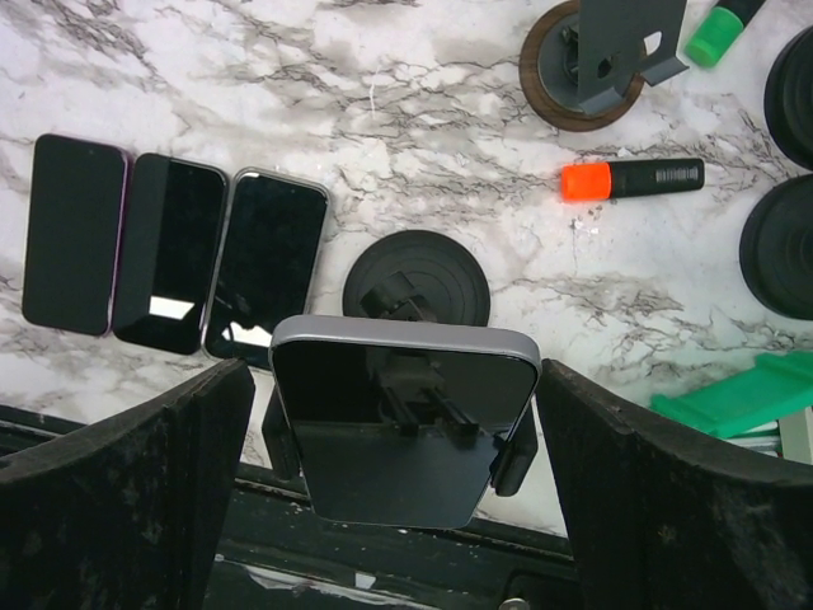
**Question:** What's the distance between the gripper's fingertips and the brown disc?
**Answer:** 29.6 centimetres from the fingertips.

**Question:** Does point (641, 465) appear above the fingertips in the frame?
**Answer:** No.

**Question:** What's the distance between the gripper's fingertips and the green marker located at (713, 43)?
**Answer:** 36.7 centimetres from the fingertips.

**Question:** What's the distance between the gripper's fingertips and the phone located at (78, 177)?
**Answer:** 34.6 centimetres from the fingertips.

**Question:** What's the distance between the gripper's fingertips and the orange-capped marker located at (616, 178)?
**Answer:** 28.8 centimetres from the fingertips.

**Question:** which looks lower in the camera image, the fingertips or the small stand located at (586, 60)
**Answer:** The fingertips are lower in the camera image.

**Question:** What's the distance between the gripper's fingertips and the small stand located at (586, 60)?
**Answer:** 24.7 centimetres from the fingertips.

